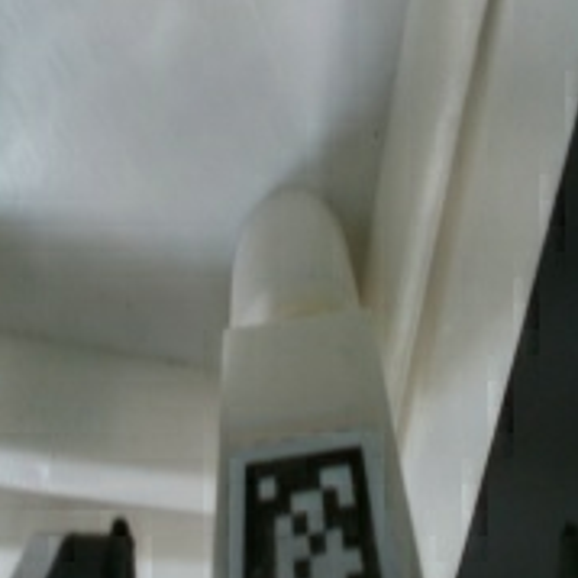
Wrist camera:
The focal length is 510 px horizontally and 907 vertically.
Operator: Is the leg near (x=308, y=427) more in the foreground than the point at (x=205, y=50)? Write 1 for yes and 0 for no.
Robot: 1
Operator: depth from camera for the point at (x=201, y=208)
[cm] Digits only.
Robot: 13.9
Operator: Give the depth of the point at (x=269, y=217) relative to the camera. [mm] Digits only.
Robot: 134
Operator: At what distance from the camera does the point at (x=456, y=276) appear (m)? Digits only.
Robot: 0.119
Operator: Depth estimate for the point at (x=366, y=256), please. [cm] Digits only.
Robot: 14.5
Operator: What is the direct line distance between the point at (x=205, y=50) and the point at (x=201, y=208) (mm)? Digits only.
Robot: 24
